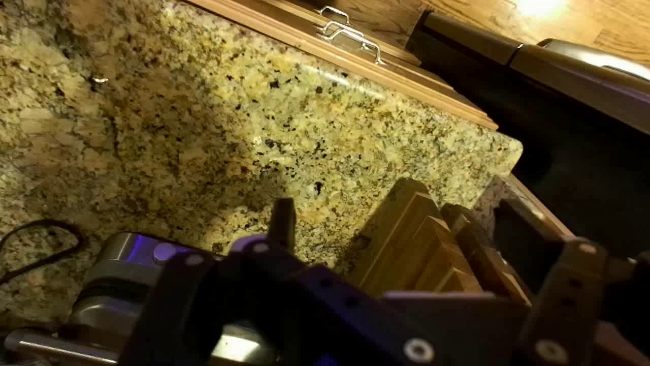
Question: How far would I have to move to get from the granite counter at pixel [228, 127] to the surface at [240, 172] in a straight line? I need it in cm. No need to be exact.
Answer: Around 7 cm, point to point.

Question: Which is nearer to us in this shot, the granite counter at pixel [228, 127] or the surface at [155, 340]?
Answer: Should be the surface at [155, 340].

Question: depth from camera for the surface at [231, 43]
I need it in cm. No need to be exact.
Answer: It's roughly 45 cm from the lens.

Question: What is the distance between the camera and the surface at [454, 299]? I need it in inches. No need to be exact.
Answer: 4 in.

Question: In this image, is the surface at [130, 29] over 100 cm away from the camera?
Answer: No

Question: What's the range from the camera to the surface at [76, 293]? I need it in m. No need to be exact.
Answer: It's roughly 0.63 m from the lens.

